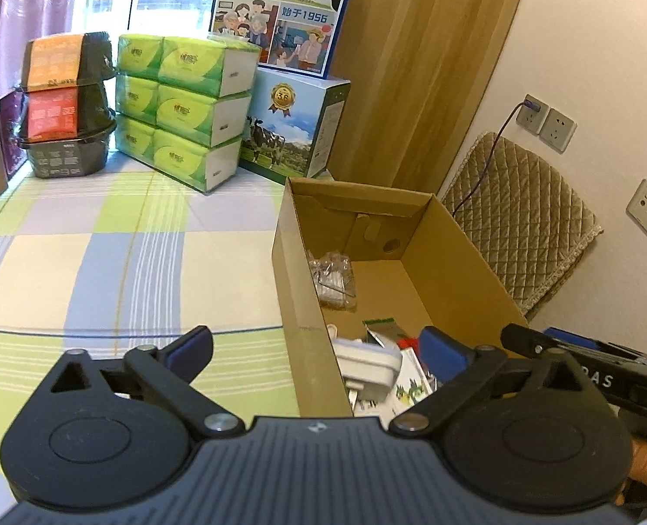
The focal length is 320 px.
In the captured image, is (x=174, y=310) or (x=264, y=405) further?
(x=174, y=310)

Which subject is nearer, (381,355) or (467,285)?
(381,355)

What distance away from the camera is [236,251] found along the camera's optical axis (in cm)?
44.0

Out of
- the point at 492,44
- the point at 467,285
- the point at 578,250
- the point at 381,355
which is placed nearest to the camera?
the point at 381,355

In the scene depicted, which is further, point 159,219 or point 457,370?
point 159,219

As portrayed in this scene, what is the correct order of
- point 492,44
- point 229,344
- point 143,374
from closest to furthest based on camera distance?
point 143,374 → point 229,344 → point 492,44

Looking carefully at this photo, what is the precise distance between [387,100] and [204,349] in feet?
2.42

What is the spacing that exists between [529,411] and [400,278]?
43.4 cm

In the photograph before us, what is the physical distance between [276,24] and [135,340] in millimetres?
512

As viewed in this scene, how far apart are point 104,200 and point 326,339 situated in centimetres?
44.4

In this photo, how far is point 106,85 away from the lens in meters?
0.41

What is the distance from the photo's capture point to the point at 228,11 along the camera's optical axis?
16.13 inches

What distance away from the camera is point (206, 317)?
1.162ft

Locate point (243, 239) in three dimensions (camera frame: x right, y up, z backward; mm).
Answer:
(-117, 33, -461)

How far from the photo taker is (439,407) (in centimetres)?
6.6

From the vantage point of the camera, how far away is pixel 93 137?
0.41 m

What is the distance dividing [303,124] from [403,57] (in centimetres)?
34.4

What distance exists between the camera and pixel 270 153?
55.8 cm

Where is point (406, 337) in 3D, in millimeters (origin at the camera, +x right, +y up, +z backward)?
(94, -84, -353)

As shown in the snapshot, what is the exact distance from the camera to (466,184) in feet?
2.60

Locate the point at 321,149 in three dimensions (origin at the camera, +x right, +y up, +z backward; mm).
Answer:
(-4, 209, -580)

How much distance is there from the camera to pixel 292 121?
1.668ft

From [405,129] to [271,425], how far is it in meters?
0.84
